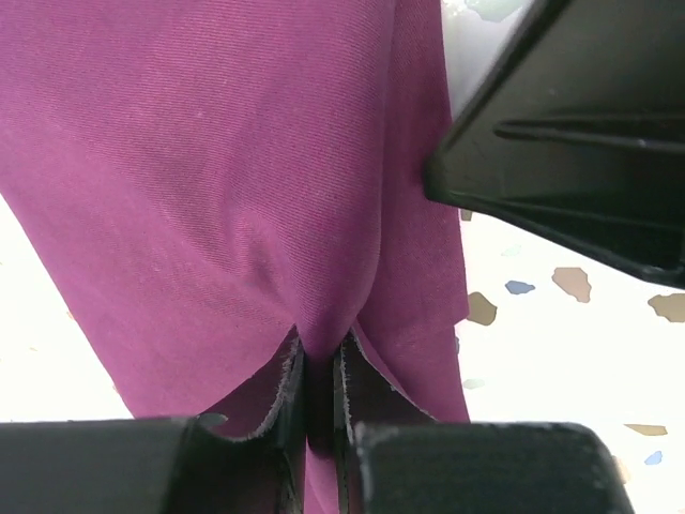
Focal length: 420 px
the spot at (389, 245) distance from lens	159 millimeters
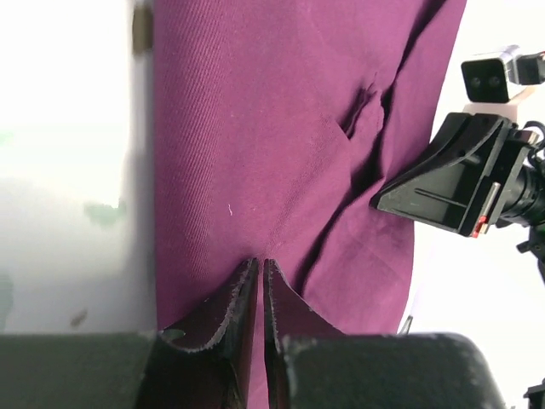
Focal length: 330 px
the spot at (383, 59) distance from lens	210 millimeters
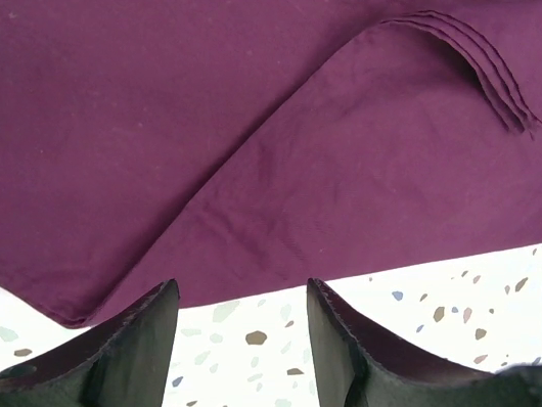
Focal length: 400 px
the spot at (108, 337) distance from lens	89 millimeters
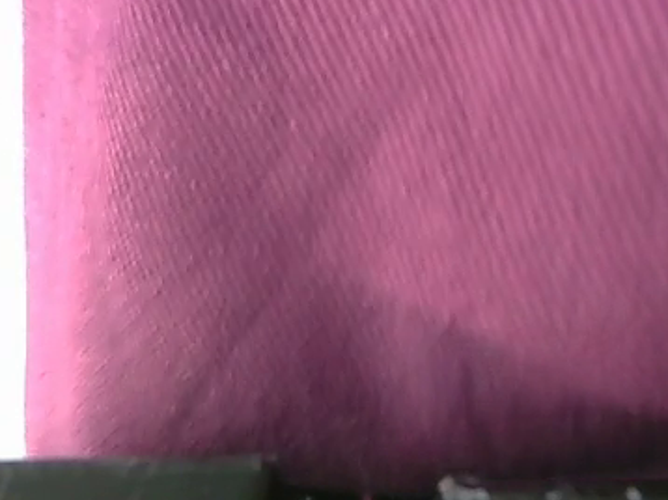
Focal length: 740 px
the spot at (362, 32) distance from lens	75 millimeters
